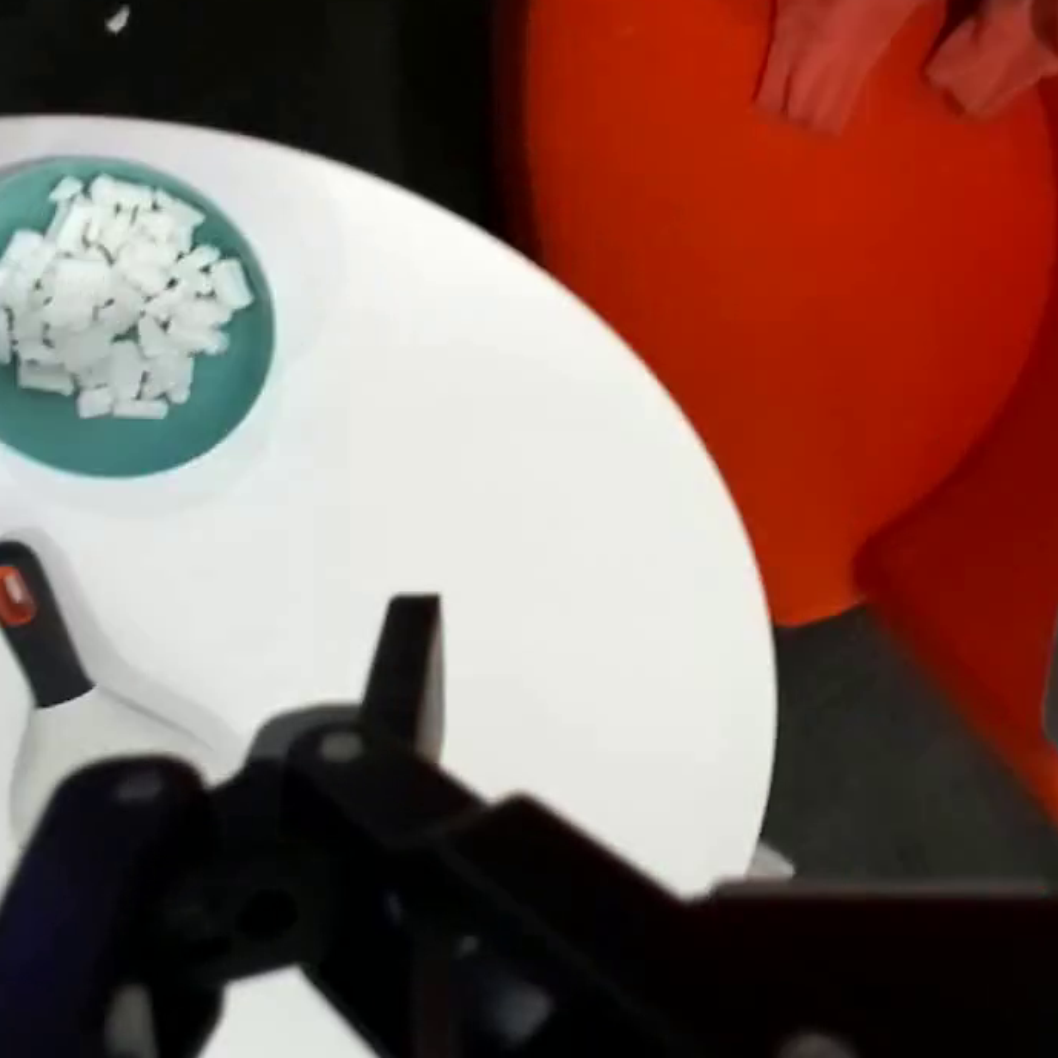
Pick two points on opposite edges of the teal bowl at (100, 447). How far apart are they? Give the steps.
Real size ≈ 17.7 cm
Edge pixels: (99, 158), (99, 476)
Size in the image = 476 − 158 = 318 px
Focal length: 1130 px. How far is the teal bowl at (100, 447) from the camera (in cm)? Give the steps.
Distance = focal length × real size ÷ size in the image = 1130 × 17.7 ÷ 318 = 62.9 cm
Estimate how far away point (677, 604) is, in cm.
82.6
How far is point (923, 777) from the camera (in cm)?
190.7
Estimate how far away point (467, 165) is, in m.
1.481
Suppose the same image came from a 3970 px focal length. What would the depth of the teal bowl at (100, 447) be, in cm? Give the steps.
Distance = focal length × real size ÷ size in the image = 3970 × 17.7 ÷ 318 = 221.0 cm
